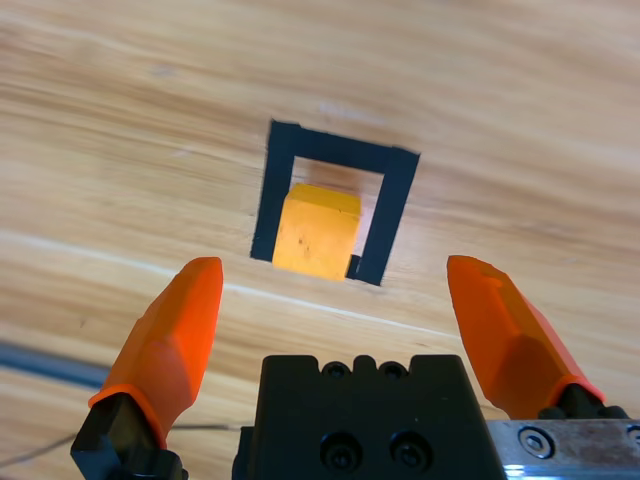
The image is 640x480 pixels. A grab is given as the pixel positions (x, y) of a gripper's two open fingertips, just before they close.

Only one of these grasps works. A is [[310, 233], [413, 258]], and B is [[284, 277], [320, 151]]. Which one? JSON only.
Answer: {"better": "B", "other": "finger_hits_object"}

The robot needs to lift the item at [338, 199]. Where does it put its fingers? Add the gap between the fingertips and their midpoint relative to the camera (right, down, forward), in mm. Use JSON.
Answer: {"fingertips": [[269, 210], [371, 236]], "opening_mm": 63, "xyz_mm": [0, -15, 234]}

